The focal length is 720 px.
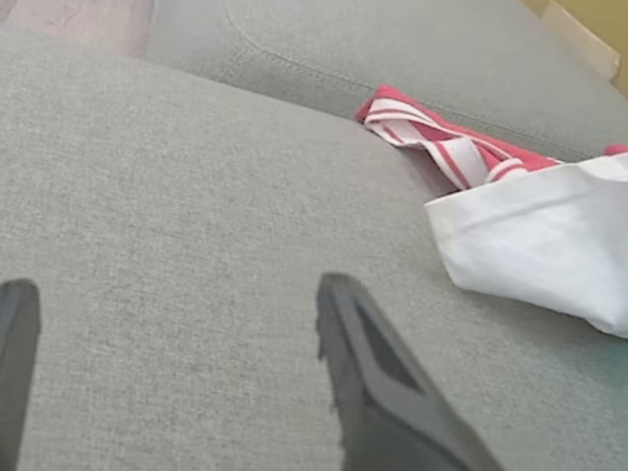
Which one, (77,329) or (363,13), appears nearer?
(77,329)

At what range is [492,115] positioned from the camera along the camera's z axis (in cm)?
74.0

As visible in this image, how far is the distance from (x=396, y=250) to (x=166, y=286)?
0.414 ft

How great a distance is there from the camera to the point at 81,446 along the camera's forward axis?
0.197m

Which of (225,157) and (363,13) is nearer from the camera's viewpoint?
(225,157)

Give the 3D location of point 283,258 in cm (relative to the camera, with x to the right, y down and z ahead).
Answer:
(-1.3, 1.0, 30.5)

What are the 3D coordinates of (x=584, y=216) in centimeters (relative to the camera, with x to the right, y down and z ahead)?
(11.3, -0.8, 33.2)

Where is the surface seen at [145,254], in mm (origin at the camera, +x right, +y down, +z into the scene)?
(-64, 7, 271)

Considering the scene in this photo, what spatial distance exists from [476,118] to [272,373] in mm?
538

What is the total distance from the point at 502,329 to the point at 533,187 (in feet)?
0.207

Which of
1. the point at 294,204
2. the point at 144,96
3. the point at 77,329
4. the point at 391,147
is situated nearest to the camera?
the point at 77,329

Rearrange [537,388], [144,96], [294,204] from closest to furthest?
[537,388] < [294,204] < [144,96]

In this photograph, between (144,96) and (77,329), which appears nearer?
(77,329)

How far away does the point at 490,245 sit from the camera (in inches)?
12.93

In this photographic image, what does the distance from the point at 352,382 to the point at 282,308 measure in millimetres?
189

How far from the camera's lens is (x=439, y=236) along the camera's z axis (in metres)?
0.332

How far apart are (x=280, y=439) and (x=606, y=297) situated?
0.170 m

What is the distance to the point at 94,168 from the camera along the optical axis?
0.995 feet

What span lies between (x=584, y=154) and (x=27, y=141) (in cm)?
61.0

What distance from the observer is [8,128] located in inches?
11.91

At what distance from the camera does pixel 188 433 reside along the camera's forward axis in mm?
215

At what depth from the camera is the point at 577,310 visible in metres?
0.330

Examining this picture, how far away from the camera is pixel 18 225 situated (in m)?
0.255
